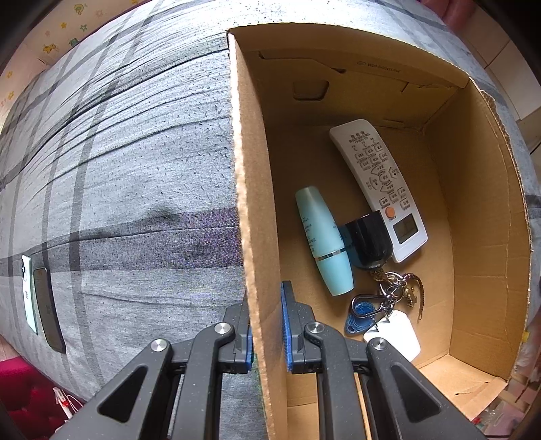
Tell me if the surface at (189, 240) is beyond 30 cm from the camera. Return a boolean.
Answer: False
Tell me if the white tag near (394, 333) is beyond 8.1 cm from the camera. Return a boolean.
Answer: True
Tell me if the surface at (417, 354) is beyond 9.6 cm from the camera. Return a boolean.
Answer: True
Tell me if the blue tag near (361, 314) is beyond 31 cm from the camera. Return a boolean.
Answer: False
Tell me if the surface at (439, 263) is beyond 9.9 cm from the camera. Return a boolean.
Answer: True
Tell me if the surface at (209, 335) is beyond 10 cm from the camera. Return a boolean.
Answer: False
